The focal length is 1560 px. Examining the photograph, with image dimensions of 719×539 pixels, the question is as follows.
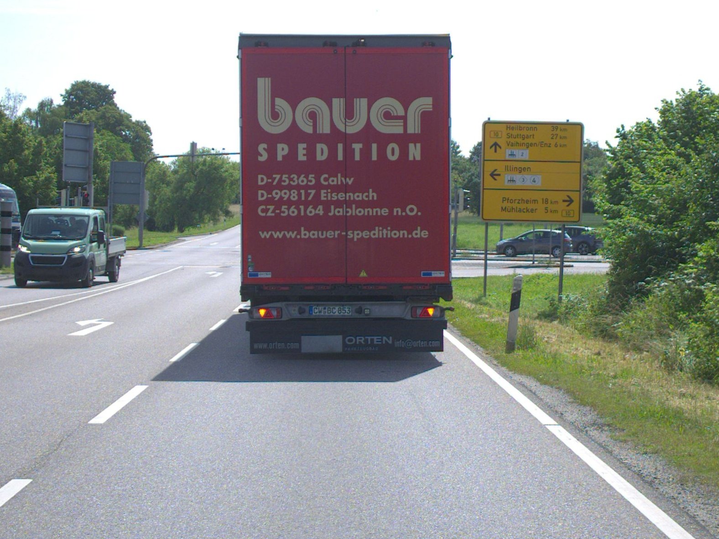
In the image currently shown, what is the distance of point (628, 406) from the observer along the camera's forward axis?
14.0 metres

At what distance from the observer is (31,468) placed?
10.1 metres

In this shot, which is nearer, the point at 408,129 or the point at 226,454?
the point at 226,454

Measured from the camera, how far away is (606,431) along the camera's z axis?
12.4 meters

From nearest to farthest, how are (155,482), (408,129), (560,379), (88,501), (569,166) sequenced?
1. (88,501)
2. (155,482)
3. (560,379)
4. (408,129)
5. (569,166)

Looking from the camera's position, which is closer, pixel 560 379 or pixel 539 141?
pixel 560 379

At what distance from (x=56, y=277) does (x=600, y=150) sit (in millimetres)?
15265

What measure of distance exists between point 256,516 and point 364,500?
835mm

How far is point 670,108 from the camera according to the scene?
3550 centimetres

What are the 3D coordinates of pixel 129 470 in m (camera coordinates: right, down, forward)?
(-1.47, 1.28, 10.01)

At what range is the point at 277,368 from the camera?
1790 centimetres

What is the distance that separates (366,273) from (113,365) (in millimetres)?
3144

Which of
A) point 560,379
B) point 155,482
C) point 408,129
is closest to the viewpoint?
point 155,482

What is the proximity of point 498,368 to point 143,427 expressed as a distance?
6.65 m

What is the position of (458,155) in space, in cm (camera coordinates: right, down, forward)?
(117, -135, 1855)

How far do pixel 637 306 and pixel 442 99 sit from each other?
36.8 feet

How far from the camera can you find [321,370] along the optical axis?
17826 mm

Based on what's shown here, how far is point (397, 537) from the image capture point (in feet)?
26.0

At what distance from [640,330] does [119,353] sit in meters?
9.81

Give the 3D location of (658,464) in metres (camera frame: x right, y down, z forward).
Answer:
(2.05, 1.33, 10.75)

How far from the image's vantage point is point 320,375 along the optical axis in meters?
17.0

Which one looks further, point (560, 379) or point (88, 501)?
point (560, 379)

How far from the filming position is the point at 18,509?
8599 millimetres
